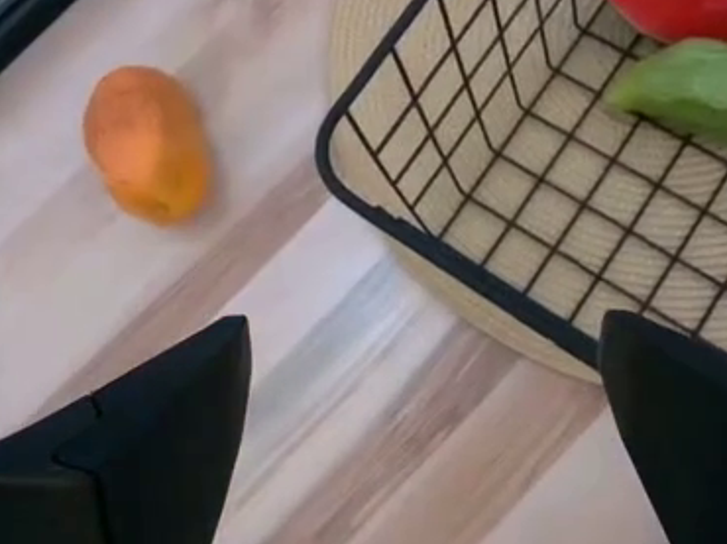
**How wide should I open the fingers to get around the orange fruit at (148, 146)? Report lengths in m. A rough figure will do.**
0.06 m

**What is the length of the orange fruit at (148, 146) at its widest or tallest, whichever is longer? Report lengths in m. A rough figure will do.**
0.09 m

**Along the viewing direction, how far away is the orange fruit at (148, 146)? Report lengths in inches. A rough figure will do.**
13 in

